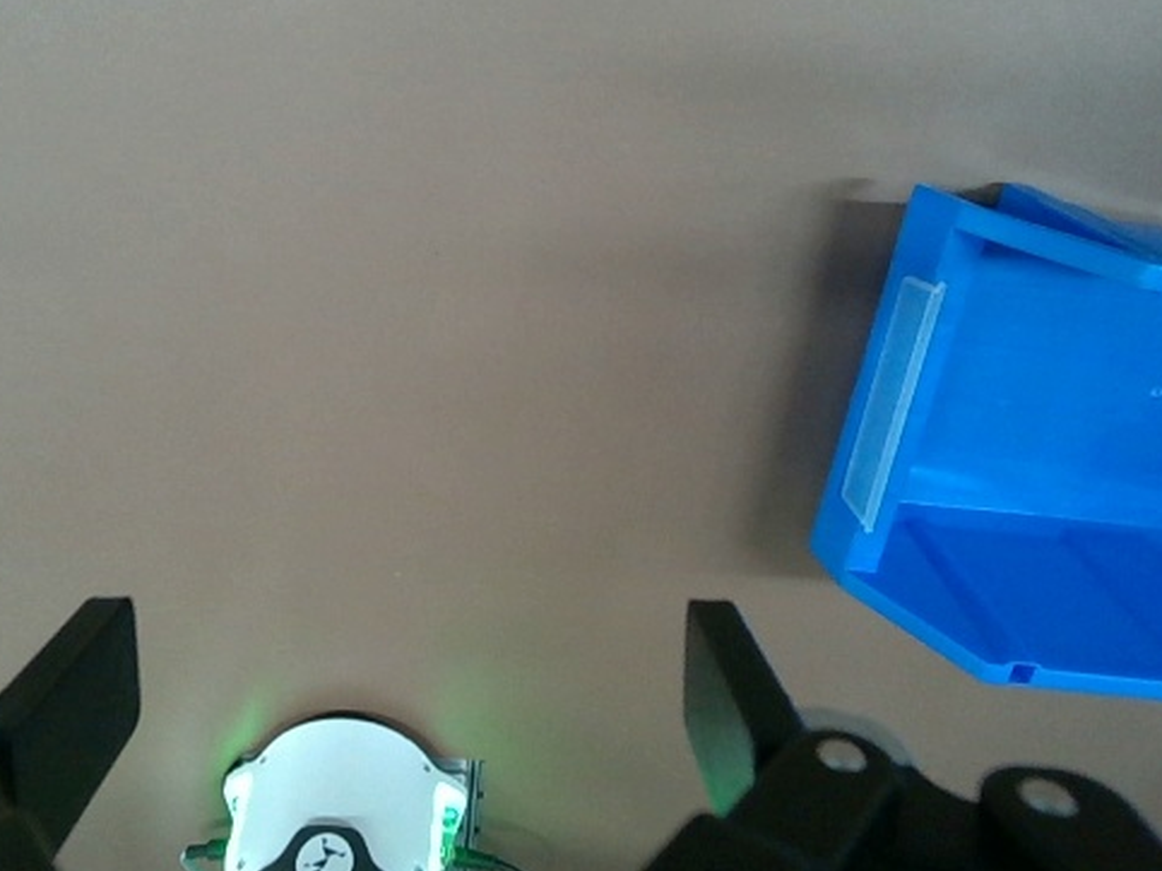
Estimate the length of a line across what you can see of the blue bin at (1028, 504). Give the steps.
Physical size ≈ 26.0 cm
Edge pixels: (1017, 681), (1065, 203)
Apparent size = √((1065 - 1017)² + (681 - 203)²) = 480 px
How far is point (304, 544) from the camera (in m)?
0.642
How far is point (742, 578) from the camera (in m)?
0.643
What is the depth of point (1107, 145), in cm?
53.1
